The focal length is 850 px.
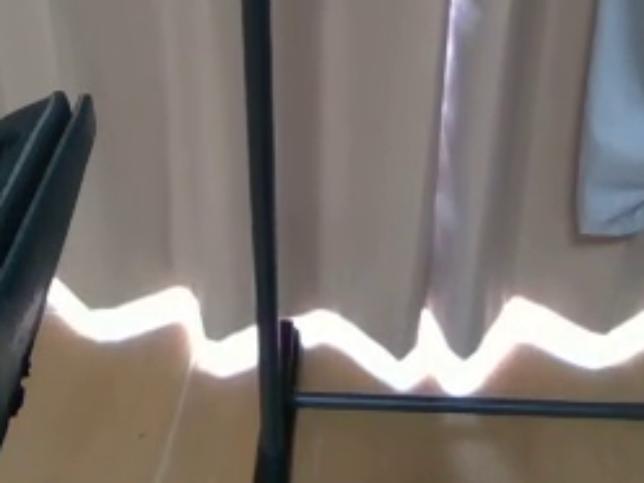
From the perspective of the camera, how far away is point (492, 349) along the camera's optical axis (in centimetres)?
107.0

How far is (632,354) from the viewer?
1.079m

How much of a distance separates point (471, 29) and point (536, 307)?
42.6 centimetres

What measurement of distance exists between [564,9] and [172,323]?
629mm

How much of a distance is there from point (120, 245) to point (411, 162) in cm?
38.1

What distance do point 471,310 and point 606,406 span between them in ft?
0.632

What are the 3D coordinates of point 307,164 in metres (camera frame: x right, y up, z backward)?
(-0.019, 0.088, -0.963)

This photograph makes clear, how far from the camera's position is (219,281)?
1045 millimetres

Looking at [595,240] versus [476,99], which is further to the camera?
[595,240]

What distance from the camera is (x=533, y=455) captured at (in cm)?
97.5

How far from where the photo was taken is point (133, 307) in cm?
111.6

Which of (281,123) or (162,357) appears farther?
(162,357)

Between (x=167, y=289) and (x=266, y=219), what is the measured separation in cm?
41.0

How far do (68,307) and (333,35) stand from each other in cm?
52.3

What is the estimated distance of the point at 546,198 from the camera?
950 mm

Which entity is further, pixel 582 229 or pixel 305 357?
pixel 305 357

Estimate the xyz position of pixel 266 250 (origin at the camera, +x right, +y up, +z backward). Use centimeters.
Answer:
(-5.2, -0.7, -75.8)

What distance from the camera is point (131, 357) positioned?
3.591 feet

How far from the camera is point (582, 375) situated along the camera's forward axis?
41.53 inches

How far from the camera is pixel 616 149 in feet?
2.678

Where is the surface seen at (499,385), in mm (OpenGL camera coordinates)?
(212, -172, -1046)
